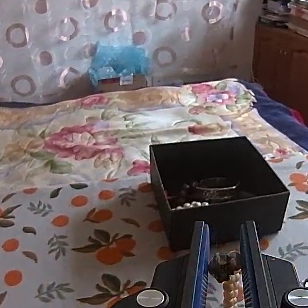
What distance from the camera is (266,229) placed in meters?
0.354

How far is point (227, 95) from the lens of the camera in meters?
1.526

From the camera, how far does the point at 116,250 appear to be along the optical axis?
1.151 feet

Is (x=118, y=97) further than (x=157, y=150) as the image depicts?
Yes

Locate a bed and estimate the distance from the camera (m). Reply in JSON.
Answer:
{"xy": [59, 136], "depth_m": 1.248}

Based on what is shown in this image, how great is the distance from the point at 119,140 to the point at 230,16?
1.461 m

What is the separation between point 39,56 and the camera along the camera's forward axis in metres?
2.010

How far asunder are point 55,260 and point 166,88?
1304 millimetres

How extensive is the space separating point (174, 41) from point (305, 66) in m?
0.866

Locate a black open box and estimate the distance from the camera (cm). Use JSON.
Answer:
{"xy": [221, 191], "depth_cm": 37.9}

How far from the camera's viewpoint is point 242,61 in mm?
2353

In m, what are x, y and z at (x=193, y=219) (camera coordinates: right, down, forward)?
(0.037, 0.063, 0.324)

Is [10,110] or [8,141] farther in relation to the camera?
[10,110]

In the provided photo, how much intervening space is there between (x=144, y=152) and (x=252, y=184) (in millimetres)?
719

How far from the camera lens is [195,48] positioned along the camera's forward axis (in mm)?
2223

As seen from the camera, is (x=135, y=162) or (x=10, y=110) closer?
(x=135, y=162)

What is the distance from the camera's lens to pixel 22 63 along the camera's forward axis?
1993 mm

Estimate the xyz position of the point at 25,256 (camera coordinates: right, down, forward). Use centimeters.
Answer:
(-14.3, 10.8, 34.1)

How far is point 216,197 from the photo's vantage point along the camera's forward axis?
0.381 m
